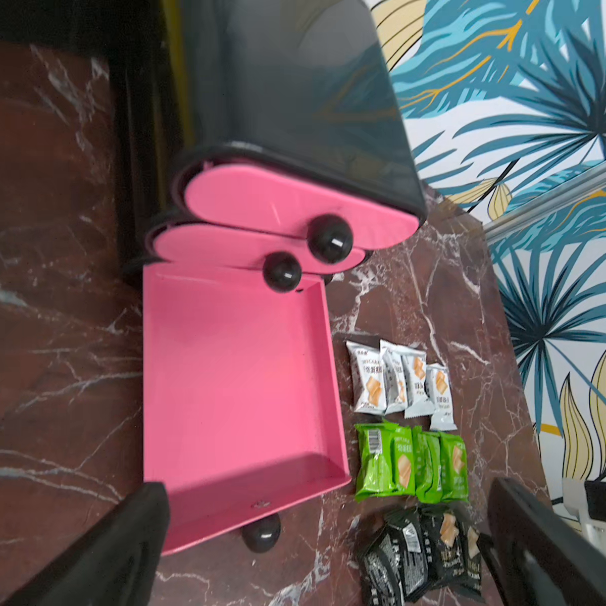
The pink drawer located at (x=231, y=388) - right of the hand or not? No.
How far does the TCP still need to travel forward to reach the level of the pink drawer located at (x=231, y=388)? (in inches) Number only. 6.8
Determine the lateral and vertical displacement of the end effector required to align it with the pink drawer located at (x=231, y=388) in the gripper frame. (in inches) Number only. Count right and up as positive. [-3.3, -4.3]
